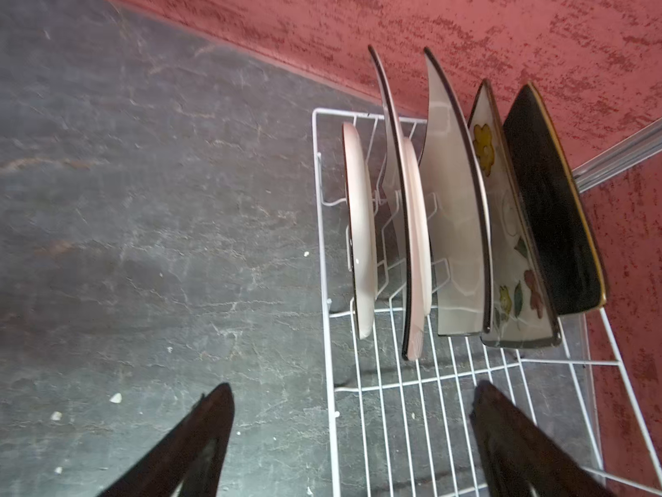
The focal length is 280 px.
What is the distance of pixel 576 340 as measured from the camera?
1.355 feet

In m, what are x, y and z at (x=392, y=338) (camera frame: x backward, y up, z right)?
(-0.365, -0.111, 0.082)

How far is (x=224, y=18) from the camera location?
17.58 inches

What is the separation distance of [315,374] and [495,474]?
281 mm

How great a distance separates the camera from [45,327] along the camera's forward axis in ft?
1.017

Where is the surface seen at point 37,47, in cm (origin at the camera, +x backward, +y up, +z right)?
(-39.8, 25.4, -39.3)

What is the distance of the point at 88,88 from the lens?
39.4cm

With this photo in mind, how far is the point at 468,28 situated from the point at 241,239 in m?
0.409

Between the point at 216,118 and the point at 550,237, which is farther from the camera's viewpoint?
the point at 216,118

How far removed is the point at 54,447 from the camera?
0.933ft

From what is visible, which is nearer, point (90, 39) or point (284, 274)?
point (284, 274)

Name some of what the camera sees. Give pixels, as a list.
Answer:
- white wire dish rack (387, 430)

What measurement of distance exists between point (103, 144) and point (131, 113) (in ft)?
0.181

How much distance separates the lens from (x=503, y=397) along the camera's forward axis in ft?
0.252

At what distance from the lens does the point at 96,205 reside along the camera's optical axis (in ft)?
1.156

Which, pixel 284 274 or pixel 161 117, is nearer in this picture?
pixel 284 274

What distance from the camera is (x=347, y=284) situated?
37.8 cm

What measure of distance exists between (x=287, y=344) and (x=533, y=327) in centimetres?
25.5
